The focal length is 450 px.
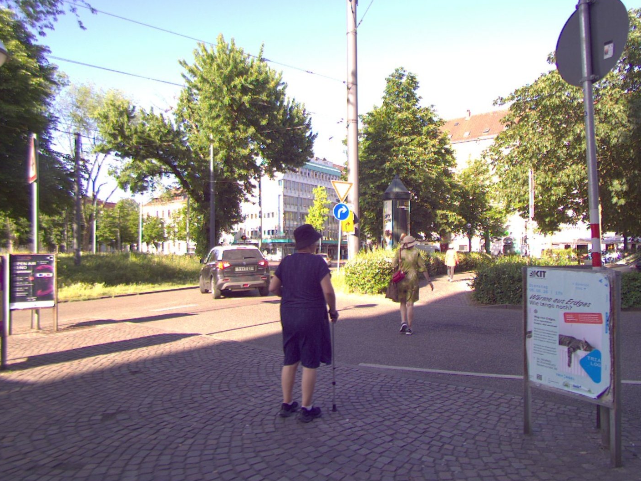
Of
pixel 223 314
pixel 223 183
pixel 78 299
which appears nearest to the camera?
pixel 223 314

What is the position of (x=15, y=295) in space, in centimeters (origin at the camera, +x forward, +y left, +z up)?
(746, 492, -86)

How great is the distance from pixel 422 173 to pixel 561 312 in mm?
23558

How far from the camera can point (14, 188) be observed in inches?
967

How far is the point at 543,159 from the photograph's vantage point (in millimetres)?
15625

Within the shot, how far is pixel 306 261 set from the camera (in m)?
3.69

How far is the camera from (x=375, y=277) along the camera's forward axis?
45.4ft

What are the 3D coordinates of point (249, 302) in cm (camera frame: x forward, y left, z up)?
(1155, 182, -152)

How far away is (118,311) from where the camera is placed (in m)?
10.3

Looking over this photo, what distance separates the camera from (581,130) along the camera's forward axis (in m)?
3.17

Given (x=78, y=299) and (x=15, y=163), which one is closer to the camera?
(x=78, y=299)

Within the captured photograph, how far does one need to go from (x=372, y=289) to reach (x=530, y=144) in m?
7.25

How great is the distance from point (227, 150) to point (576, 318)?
34548 mm

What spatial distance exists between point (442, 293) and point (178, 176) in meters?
32.7

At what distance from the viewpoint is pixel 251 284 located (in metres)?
13.6

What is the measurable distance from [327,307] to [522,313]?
1536mm

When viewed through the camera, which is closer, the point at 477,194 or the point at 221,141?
the point at 221,141

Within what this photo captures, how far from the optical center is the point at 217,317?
29.4ft

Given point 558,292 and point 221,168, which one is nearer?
point 558,292

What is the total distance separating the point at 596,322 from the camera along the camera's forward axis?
295cm

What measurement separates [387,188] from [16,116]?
20.8 meters

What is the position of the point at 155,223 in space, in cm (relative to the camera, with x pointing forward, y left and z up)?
(7625, 2738, 265)

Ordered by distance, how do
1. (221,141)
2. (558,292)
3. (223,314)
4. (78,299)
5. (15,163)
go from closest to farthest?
(558,292) → (223,314) → (78,299) → (15,163) → (221,141)
